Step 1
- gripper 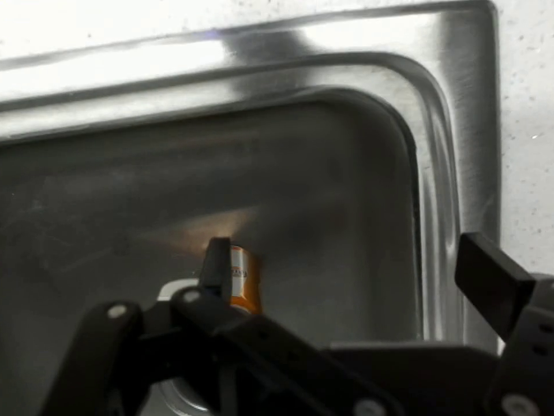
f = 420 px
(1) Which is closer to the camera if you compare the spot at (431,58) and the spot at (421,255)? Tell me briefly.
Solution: The spot at (431,58) sits closer.
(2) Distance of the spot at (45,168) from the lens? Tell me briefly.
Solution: Maybe 244 millimeters.
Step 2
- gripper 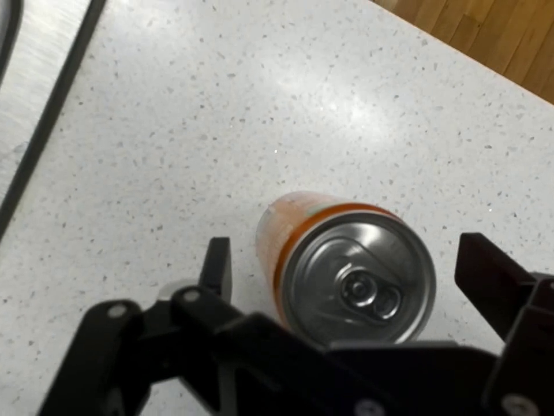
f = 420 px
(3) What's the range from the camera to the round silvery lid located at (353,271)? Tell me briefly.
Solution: 159 millimeters.
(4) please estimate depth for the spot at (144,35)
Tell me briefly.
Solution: The camera is 234 millimeters from the spot at (144,35).
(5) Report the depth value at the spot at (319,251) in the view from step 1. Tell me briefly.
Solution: Around 277 millimeters.
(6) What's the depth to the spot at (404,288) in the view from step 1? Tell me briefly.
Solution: It's roughly 289 millimeters from the lens.
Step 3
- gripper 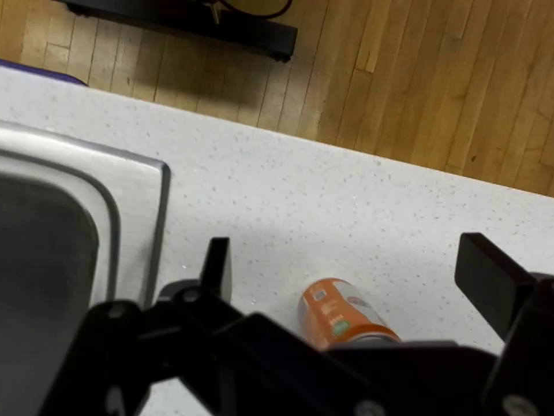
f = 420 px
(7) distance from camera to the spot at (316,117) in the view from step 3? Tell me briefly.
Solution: 1233 millimeters, roughly.
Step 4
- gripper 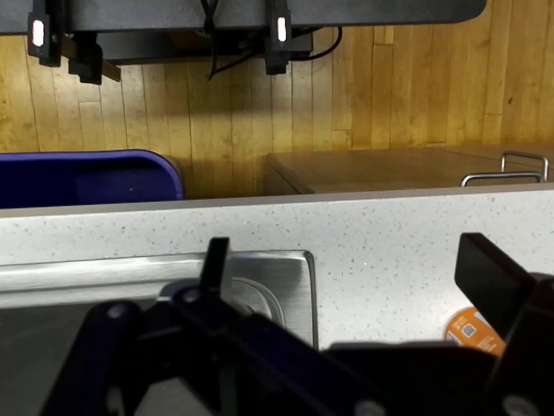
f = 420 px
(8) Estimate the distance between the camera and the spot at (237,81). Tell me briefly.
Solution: Roughly 1182 millimeters from the viewpoint.
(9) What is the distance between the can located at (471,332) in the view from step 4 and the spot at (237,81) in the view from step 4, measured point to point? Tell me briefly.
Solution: Roughly 950 millimeters in a straight line.
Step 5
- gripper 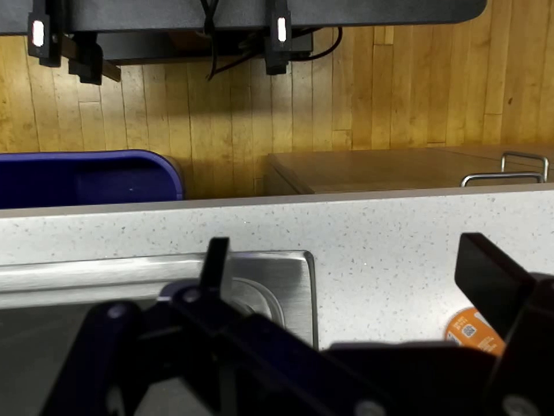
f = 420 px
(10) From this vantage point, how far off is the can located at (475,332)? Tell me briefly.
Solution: I'd estimate 415 millimeters.
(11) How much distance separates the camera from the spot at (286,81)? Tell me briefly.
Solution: About 1202 millimeters from the camera.
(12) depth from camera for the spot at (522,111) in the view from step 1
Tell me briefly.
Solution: It's roughly 262 millimeters from the lens.
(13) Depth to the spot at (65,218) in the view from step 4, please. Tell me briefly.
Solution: Looks like 352 millimeters.
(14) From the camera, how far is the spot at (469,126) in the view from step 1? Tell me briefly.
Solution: Somewhere near 253 millimeters.
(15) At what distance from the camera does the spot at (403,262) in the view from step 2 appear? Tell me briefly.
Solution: Roughly 162 millimeters from the viewpoint.
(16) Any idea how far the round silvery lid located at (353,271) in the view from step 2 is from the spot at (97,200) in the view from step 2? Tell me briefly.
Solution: approx 156 millimeters
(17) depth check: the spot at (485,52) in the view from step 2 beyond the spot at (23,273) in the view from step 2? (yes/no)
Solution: Yes
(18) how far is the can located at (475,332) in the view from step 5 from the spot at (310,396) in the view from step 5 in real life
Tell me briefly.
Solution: I'd say 397 millimeters.
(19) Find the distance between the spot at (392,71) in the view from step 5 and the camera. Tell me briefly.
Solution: 1245 millimeters from the camera.
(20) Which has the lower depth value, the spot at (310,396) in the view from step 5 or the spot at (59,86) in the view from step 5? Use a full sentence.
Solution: The nearer one is the spot at (310,396) in the view from step 5.
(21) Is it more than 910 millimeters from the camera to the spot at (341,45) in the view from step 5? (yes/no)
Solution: Yes
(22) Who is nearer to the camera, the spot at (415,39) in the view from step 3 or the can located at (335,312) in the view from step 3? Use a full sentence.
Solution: The can located at (335,312) in the view from step 3 is in front.
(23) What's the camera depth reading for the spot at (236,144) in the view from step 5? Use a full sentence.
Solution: The camera is 1220 millimeters from the spot at (236,144) in the view from step 5.
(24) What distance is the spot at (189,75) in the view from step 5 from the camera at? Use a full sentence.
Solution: The spot at (189,75) in the view from step 5 sits about 1160 millimeters away.
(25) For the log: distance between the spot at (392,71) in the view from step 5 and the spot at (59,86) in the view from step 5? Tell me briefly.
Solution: 931 millimeters or so.
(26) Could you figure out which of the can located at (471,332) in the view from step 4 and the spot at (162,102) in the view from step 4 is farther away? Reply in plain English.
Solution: Looks like the spot at (162,102) in the view from step 4.
